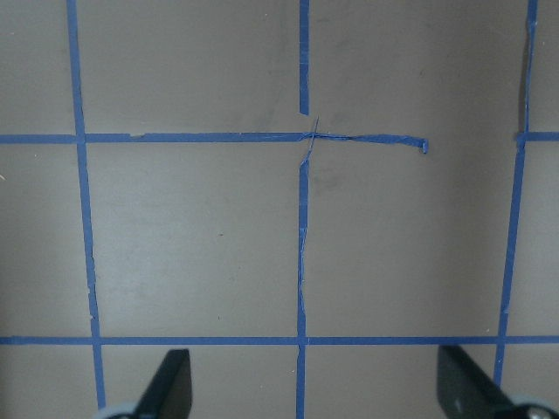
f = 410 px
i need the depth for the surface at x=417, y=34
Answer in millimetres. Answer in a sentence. It's roughly 422 mm from the lens.
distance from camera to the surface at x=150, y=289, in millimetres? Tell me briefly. Roughly 472 mm from the viewpoint.
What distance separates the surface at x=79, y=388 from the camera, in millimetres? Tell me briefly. 495 mm from the camera.
